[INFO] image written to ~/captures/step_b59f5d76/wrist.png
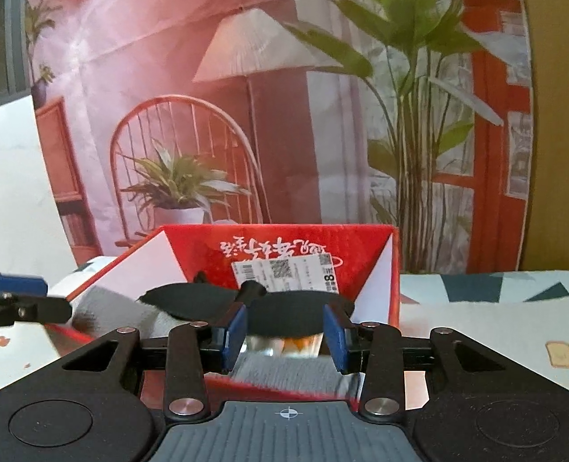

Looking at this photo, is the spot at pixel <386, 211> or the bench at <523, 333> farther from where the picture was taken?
the spot at pixel <386, 211>
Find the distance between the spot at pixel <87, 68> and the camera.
66.5 cm
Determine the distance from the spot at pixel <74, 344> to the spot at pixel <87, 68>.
74.0 cm
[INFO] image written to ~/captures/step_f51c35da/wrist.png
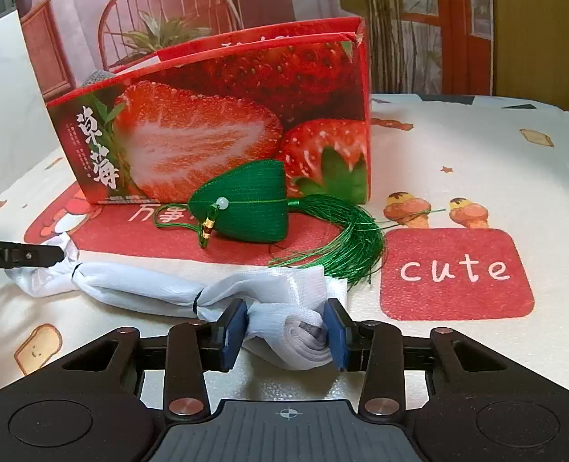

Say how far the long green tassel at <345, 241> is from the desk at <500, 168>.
18.5 cm
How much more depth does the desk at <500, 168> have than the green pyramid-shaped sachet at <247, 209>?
4.5 cm
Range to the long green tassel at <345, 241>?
22.3 cm
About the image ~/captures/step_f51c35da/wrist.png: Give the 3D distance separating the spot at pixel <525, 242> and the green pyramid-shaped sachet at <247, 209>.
19.9 cm
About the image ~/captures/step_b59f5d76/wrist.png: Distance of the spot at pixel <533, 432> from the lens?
3.9 cm
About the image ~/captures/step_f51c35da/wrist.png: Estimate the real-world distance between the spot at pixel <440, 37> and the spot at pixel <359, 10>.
16.5 cm
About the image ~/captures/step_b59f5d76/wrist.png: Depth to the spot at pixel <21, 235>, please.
98.1 cm
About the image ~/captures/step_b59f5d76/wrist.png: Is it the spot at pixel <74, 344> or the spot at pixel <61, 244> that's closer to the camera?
the spot at pixel <74, 344>
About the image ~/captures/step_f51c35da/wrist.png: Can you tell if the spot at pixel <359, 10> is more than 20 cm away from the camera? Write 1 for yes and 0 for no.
1
